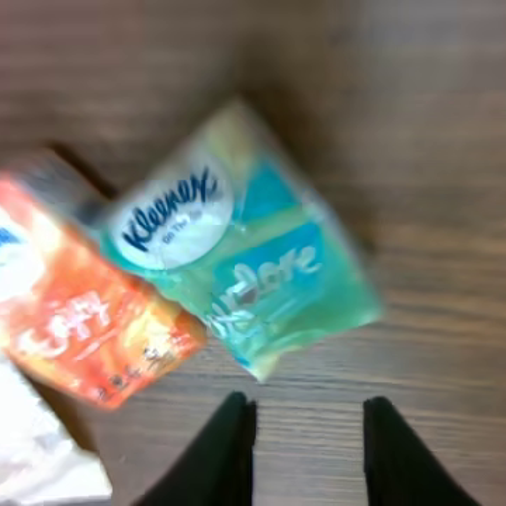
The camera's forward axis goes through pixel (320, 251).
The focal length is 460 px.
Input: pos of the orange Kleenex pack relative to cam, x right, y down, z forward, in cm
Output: [-9.0, 0.7, 13.0]
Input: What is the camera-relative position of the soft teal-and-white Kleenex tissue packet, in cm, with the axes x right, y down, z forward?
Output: [-2.5, -0.5, 11.8]
